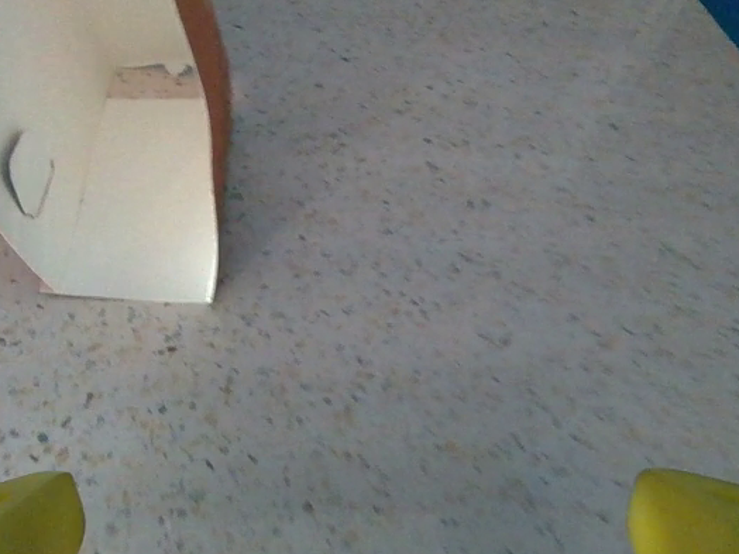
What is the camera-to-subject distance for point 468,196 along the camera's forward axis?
23.3 cm

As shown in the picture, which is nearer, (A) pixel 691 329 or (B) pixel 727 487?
(B) pixel 727 487

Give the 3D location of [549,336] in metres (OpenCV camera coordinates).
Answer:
(0.064, 0.021, 0.198)

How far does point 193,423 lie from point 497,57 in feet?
0.803

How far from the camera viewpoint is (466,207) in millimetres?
229

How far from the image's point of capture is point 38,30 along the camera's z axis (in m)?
0.181

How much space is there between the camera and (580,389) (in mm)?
187

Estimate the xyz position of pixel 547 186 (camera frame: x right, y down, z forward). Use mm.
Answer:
(77, -39, 245)

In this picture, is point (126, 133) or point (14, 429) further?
point (126, 133)

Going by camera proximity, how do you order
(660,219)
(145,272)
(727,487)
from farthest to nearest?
(660,219), (145,272), (727,487)

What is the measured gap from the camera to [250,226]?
0.675 ft

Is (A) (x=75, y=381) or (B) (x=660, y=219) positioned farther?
(B) (x=660, y=219)

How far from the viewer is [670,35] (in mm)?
343

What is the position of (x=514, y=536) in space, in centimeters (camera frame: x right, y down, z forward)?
(4.1, 7.3, 15.5)

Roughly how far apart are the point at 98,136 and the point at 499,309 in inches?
6.79

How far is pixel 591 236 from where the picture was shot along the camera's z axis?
23.1 centimetres

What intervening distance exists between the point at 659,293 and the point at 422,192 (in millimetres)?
100

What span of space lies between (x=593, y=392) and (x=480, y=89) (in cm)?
16.3

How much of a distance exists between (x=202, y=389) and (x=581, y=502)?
119 mm

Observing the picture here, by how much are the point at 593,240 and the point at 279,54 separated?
0.170m

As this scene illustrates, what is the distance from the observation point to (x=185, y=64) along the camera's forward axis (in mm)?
251

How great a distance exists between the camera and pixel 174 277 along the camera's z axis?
186mm

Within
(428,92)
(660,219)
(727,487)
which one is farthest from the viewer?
(428,92)
